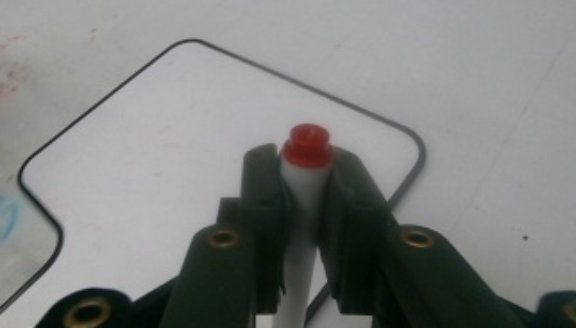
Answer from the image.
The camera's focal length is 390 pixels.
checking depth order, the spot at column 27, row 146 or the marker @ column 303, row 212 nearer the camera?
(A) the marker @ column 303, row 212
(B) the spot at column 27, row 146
(A) the marker @ column 303, row 212
